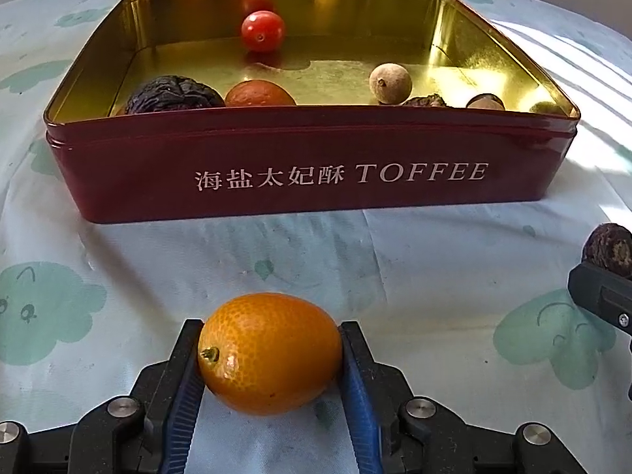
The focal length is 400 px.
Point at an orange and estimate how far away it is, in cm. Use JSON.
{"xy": [269, 351], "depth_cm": 9.2}
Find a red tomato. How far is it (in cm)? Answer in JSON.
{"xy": [262, 30], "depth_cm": 24.2}
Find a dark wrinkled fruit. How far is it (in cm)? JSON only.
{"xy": [168, 92], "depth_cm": 12.8}
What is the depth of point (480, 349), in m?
0.12
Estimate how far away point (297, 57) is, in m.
0.26
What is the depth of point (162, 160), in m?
0.14
